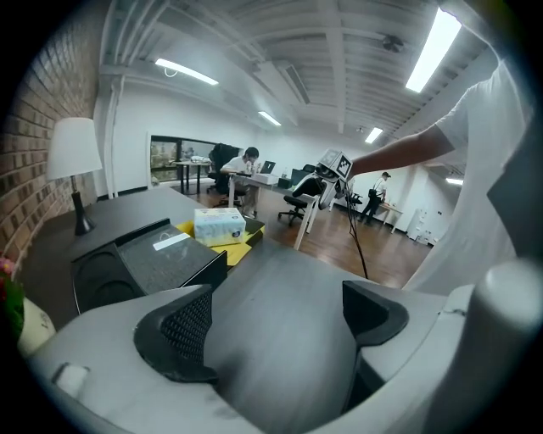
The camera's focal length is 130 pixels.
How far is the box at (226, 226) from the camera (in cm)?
33.6
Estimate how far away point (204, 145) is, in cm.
310.6
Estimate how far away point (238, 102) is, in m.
2.776
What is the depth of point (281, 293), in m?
0.255
